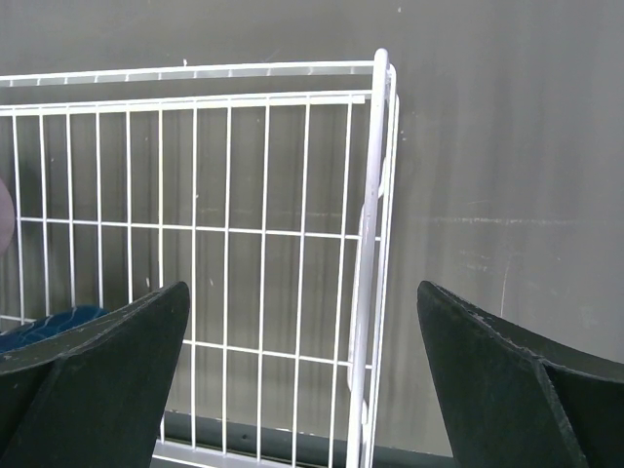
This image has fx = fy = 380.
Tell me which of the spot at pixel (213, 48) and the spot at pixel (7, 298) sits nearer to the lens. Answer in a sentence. Of the two, the spot at pixel (213, 48) and the spot at pixel (7, 298), the one nearest the camera is the spot at pixel (213, 48).
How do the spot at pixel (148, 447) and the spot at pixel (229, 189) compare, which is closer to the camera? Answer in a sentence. Of the spot at pixel (148, 447) and the spot at pixel (229, 189), the one in front from the camera's view is the spot at pixel (148, 447).
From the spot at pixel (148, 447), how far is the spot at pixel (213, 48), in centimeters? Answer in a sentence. The estimated distance from the spot at pixel (213, 48) to the spot at pixel (148, 447) is 28.1 centimeters.
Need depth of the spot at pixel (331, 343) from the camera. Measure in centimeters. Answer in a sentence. The camera is separated from the spot at pixel (331, 343) by 29.8 centimeters.
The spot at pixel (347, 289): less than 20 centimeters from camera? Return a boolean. False
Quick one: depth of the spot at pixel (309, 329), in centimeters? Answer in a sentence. Along the camera's viewing axis, the spot at pixel (309, 329) is 30.1 centimeters out.
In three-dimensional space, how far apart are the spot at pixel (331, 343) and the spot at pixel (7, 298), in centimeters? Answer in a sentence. The distance separating the spot at pixel (331, 343) and the spot at pixel (7, 298) is roughly 32.5 centimeters.
